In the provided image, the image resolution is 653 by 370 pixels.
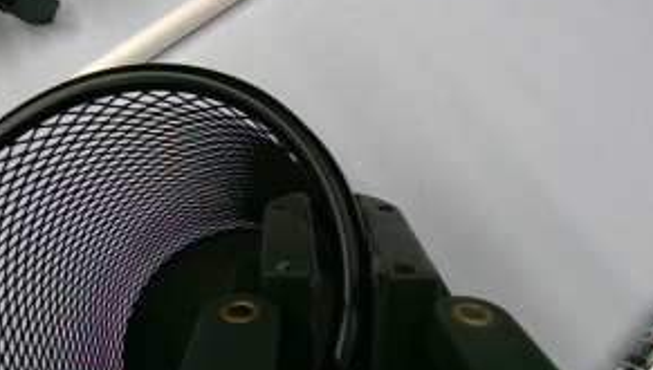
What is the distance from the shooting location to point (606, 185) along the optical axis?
18.9 cm

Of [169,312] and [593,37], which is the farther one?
[593,37]

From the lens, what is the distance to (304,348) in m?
0.076

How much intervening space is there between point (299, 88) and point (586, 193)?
0.119 metres

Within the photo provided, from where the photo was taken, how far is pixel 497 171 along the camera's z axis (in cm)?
19.4

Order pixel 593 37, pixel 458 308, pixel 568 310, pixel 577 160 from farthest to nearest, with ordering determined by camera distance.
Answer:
1. pixel 593 37
2. pixel 577 160
3. pixel 568 310
4. pixel 458 308

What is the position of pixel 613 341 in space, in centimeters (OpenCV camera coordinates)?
(9.3, 5.1, 16.6)

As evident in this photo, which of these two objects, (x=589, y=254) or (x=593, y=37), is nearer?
(x=589, y=254)

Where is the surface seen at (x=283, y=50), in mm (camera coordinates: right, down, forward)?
(-20, -62, 224)

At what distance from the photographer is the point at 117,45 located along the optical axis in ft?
0.757

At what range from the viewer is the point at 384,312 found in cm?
7.7

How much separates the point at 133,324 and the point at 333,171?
0.395ft

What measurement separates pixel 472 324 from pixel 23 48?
0.839 feet

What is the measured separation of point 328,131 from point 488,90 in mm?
68

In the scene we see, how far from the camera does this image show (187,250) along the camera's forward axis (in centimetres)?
18.2

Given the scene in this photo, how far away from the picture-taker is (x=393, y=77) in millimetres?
215

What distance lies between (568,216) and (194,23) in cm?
18.2

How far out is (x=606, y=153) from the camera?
19.5cm

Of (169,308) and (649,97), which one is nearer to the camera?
(169,308)

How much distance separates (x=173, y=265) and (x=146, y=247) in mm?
13

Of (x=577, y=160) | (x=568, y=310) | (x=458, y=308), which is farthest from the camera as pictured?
(x=577, y=160)

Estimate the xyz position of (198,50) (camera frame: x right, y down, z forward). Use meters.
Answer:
(-0.061, -0.064, 0.228)

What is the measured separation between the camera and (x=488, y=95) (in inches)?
8.20
